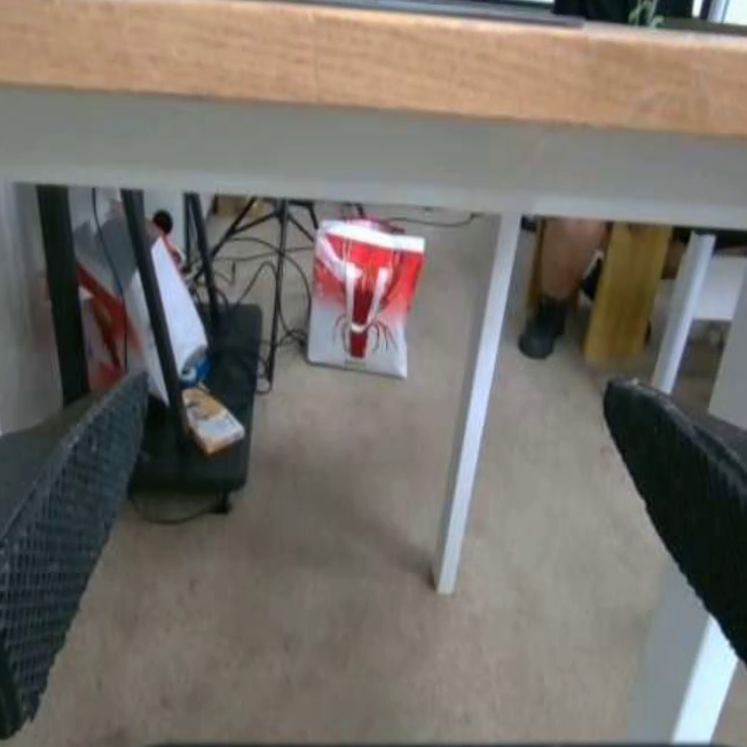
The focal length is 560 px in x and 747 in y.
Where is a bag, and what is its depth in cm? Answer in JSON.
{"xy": [368, 266], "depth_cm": 148.8}
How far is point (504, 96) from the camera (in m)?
0.166
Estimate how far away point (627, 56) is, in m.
0.163
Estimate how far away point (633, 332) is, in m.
1.776
